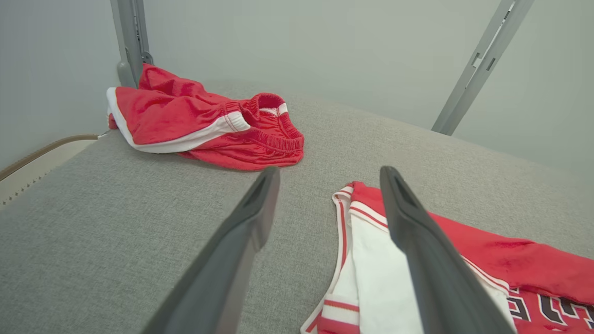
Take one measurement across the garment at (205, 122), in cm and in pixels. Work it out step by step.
Physical size ≈ 25.3 cm
Edge pixels: (107, 99), (303, 145)
Size in pixels = √((303 - 107)² + (145 - 99)²) = 201 px
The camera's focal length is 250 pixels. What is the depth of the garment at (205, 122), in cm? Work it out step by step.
Depth = focal length × physical size / size in pixels = 250 × 25.3 / 201 = 31.5 cm
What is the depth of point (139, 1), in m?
0.707
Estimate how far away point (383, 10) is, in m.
0.658
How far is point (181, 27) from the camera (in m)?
0.752
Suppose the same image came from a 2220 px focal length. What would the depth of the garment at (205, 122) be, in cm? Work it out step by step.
Depth = focal length × physical size / size in pixels = 2220 × 25.3 / 201 = 279.4 cm
